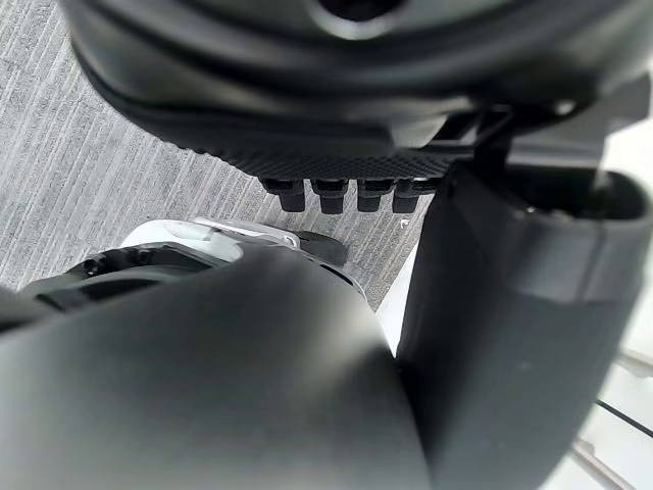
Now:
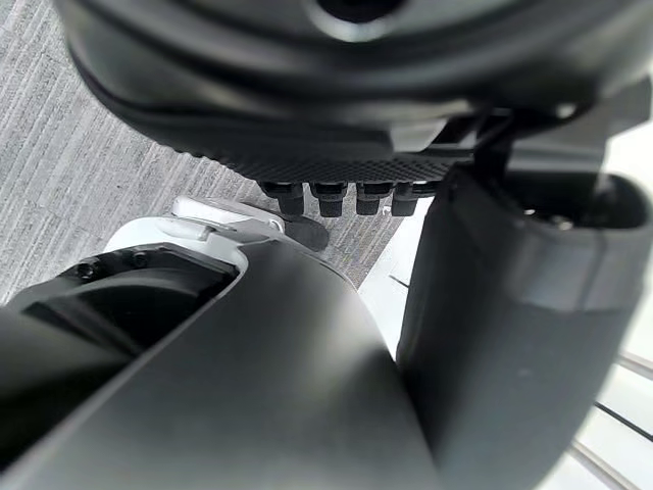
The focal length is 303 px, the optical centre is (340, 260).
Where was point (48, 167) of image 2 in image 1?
[86, 203]
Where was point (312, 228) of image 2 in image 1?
[330, 244]
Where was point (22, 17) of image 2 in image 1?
[61, 71]
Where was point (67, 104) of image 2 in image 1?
[102, 145]
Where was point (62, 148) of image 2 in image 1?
[98, 185]
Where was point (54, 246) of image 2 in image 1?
hidden
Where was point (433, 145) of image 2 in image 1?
on the gripper
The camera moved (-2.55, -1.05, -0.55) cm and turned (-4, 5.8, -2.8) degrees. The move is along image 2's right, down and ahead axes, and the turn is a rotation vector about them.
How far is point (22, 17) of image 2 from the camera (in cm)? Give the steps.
In image 1: (61, 71)
Lens distortion: too large to triangulate
Depth ≈ 46.7 cm
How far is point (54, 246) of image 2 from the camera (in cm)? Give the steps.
In image 1: hidden, so can't triangulate
Depth ≈ 55.1 cm
